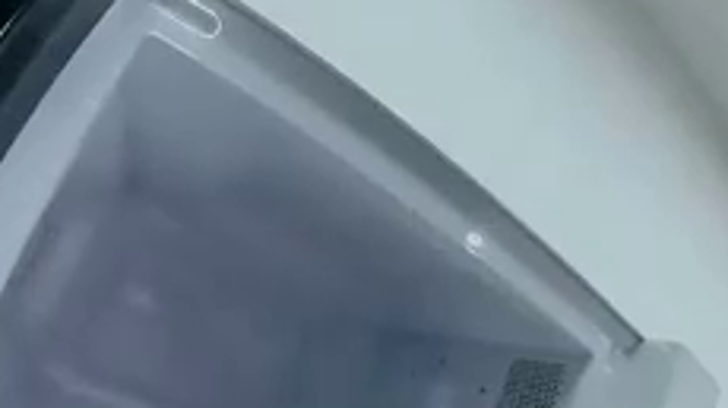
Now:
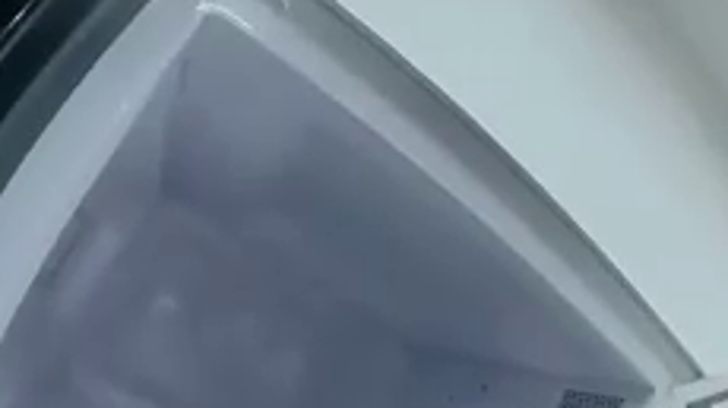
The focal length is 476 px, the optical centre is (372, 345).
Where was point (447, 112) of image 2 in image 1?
[375, 109]
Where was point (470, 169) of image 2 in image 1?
[399, 161]
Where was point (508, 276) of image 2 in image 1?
[443, 257]
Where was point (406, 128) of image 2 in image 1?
[336, 127]
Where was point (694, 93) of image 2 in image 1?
[659, 65]
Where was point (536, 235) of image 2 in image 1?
[466, 218]
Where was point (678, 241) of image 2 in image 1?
[646, 213]
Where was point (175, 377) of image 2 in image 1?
[148, 368]
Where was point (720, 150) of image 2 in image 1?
[685, 121]
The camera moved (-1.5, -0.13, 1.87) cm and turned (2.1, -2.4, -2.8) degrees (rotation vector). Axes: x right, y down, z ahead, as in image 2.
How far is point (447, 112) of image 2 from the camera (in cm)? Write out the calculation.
Match in image 1: (375, 109)
Lens distortion: too large to triangulate
Depth by eye ≈ 17.2 cm
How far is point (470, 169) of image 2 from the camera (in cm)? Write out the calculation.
Match in image 1: (399, 161)
Lens distortion: too large to triangulate
Depth by eye ≈ 17.9 cm
